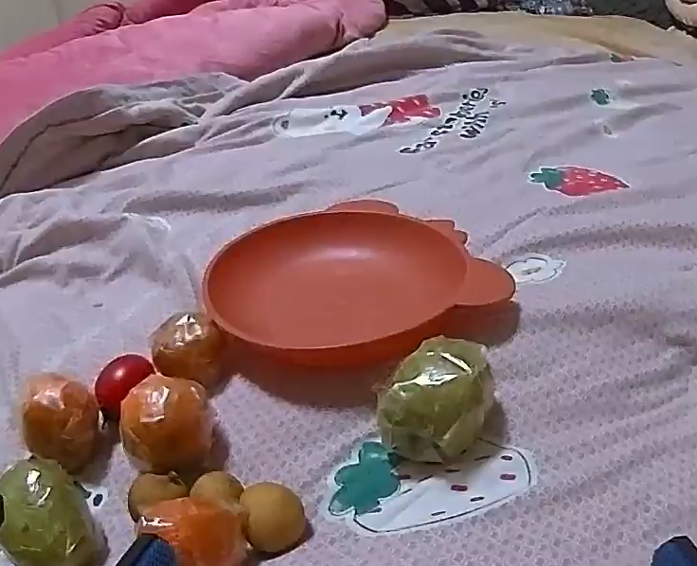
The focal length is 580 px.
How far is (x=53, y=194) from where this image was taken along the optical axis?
48.8 centimetres

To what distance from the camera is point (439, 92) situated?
0.673 m

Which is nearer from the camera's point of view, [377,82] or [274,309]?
[274,309]

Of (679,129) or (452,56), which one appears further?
(452,56)

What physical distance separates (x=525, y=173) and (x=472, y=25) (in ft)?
3.625

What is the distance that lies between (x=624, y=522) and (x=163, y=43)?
767 millimetres

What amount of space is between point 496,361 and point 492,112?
16.17 inches

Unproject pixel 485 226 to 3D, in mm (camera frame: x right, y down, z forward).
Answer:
(85, -37, 357)

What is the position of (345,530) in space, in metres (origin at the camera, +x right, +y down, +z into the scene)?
(-0.002, 0.088, 0.195)

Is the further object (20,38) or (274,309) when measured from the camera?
(20,38)

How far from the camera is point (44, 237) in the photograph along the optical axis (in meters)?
0.407

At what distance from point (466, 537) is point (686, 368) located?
5.62 inches

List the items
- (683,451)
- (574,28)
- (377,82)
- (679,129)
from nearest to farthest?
(683,451) < (679,129) < (377,82) < (574,28)

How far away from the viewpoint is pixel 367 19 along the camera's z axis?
1295 millimetres

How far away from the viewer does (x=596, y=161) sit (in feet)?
1.479

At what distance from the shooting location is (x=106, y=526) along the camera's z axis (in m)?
0.209

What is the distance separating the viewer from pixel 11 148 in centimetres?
48.8

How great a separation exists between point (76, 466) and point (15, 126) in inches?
15.68

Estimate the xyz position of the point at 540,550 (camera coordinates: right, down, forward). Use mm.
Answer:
(62, 87, 169)

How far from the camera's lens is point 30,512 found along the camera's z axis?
7.37 inches

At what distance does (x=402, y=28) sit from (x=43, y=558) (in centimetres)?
141.5

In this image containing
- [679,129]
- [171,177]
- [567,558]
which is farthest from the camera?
[679,129]

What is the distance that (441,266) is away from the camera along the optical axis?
1.014 ft
